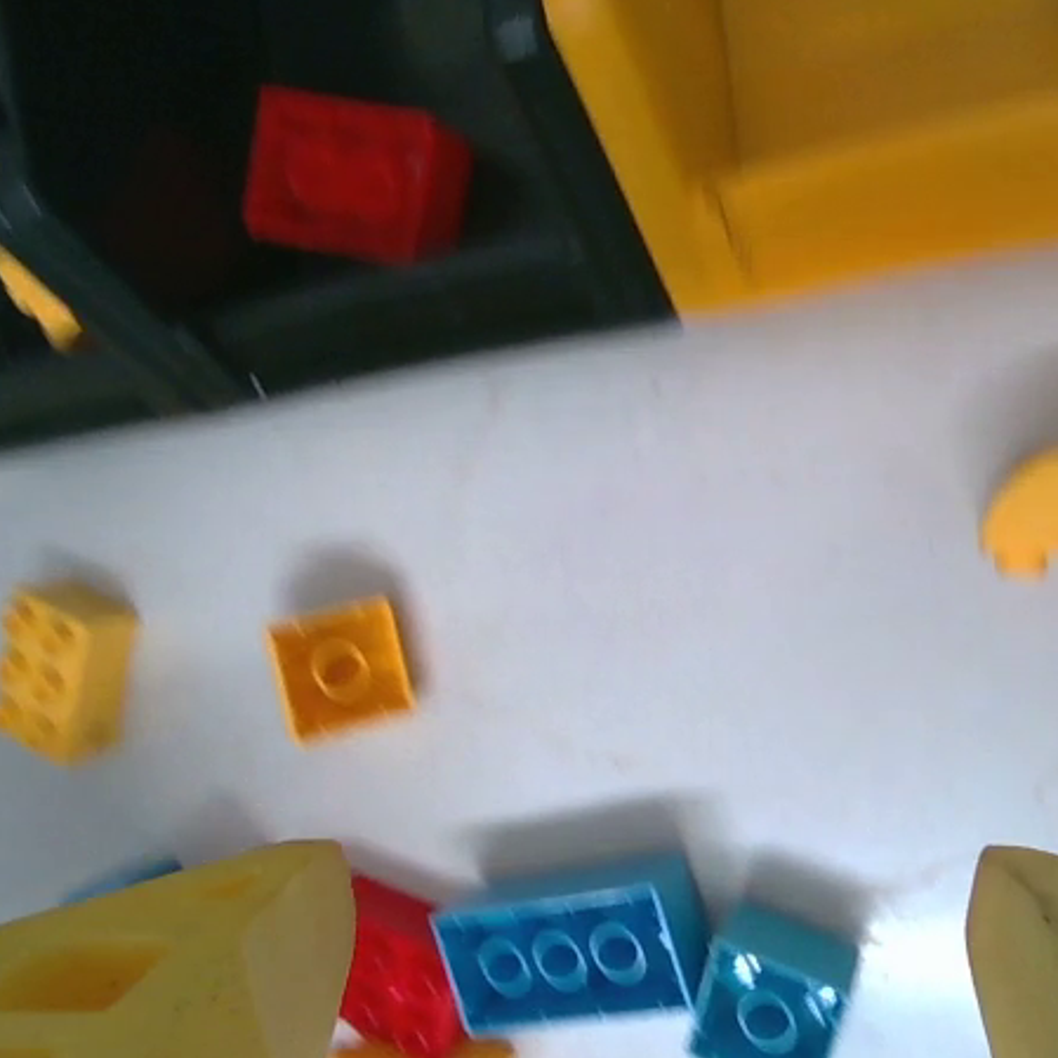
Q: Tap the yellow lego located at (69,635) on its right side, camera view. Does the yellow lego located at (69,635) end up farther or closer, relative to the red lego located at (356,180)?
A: farther
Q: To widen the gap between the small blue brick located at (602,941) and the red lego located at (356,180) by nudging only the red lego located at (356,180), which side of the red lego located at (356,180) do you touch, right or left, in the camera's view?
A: right
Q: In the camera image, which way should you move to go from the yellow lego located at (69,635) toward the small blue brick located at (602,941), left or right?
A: right
